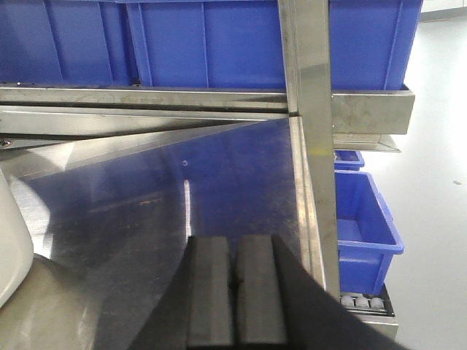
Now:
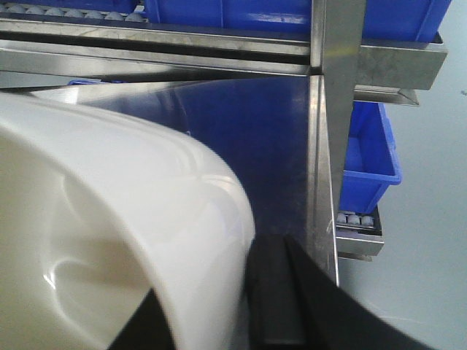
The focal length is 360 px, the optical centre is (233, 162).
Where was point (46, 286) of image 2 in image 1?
out of view
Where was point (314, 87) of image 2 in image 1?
[294, 124]
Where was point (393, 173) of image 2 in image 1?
[394, 242]
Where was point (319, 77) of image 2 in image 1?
[298, 117]
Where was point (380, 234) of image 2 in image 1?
[393, 316]
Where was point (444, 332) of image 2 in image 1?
out of view
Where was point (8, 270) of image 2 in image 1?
out of view
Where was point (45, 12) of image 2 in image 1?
[51, 87]
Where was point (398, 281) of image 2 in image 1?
out of view
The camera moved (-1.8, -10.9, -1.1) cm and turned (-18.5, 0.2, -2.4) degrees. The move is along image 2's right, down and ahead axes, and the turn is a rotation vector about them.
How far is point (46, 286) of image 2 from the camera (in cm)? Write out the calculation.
Match in image 1: out of view, so can't triangulate
Depth ≈ 15.9 cm
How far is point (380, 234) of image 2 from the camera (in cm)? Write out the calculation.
Match in image 1: (393, 316)
Lens distortion: small
Corrected for the turn = (393, 316) rotated by (18.5, -0.2, 2.4) degrees = (375, 197)
Shift in y = 197 - 234 = -37 px
Pixels from centre = 197 - 162 = 35 px
Depth = (focal length · move down - pixels from centre · move ahead) / shift = (360 · (-10.9) - 35 · (-1.1)) / (-37) = (-3924 - (-38.5)) / (-37) = -3885.5 / (-37) = 105.0 cm
